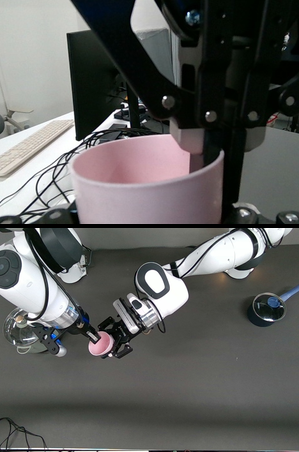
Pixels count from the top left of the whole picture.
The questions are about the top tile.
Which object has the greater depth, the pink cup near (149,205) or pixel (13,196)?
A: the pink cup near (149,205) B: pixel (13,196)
B
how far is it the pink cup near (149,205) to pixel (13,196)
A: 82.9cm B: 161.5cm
A
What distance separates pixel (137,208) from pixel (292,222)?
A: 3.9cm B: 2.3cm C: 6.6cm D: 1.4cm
C
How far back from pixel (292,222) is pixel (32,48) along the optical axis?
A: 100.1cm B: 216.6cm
B
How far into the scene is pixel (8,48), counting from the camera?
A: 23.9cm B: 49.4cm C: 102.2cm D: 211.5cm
D
